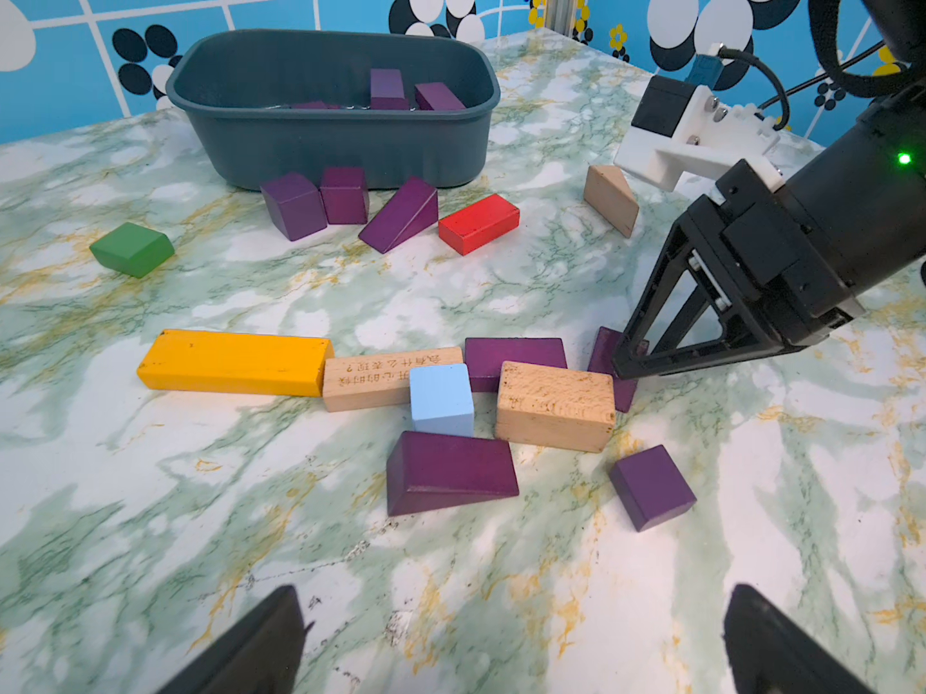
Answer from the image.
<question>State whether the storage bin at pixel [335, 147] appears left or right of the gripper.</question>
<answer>left</answer>
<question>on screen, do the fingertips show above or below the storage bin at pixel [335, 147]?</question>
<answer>below</answer>
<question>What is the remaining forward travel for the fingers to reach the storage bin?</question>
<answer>roughly 0.298 m</answer>
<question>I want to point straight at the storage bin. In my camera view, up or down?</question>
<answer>up</answer>
